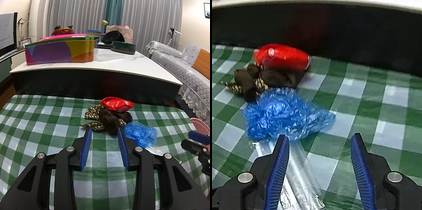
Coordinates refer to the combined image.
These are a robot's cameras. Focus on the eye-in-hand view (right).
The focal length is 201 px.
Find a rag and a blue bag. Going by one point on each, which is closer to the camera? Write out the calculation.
Rag: at (267, 78), depth ≈ 24.0 cm
Blue bag: at (284, 114), depth ≈ 20.5 cm
Compare the depths: 20.5 < 24.0
Closer: blue bag
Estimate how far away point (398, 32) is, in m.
0.224
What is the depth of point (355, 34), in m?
0.252
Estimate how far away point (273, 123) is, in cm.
19.9
